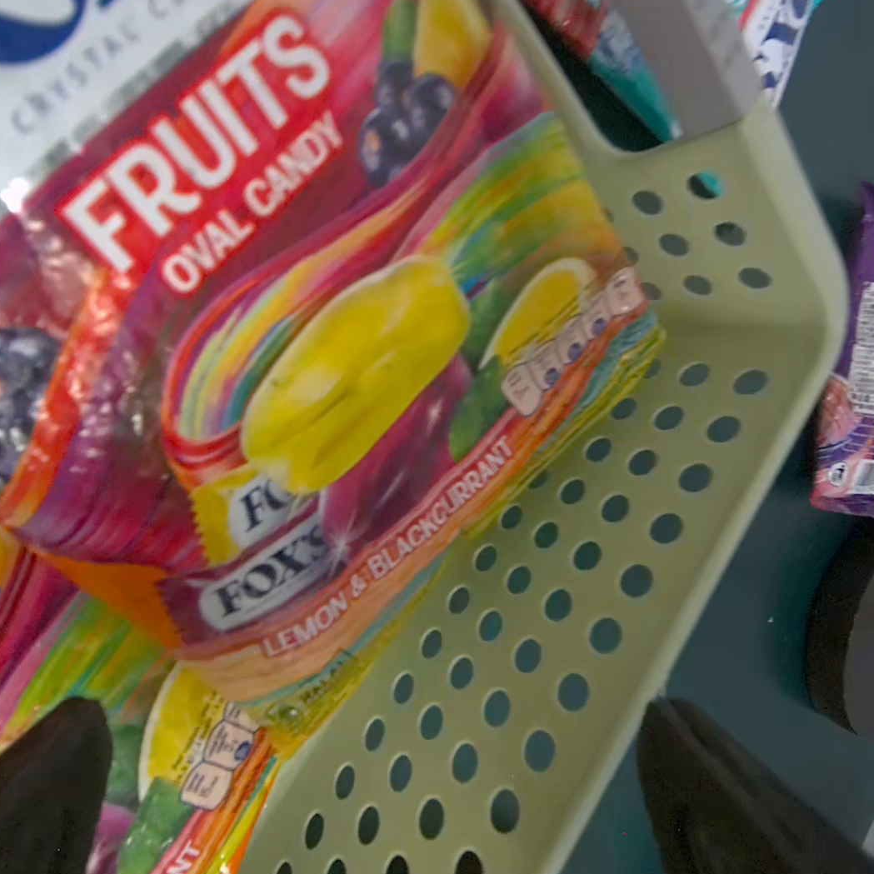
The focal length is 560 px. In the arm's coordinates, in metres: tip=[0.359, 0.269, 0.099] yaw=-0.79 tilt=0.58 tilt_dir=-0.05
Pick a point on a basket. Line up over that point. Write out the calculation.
Basket: at (427, 813)
Going straight down, the gripper lands at: (311, 659)
Offset right in the picture ≈ 0.037 m
Offset up in the picture ≈ -0.054 m
Picture right, in the arm's axes = (cos(yaw), sin(yaw)) = (cos(-0.79), sin(-0.79)) = (0.704, -0.710)
Picture up, in the arm's axes = (-sin(yaw), cos(yaw)) = (0.710, 0.704)
Move = offset right × picture right + offset up × picture up = 0.037 × (0.704, -0.710) + (-0.054) × (0.710, 0.704) = (-0.012, -0.064) m
Target = tip + move = (0.359, 0.269) + (-0.012, -0.064) = (0.347, 0.205) m
Length of the move = √((-0.012)² + (-0.064)²) = 0.065 m
Lined up already (within 0.02 m)? 0.065 ≥ 0.02, so no
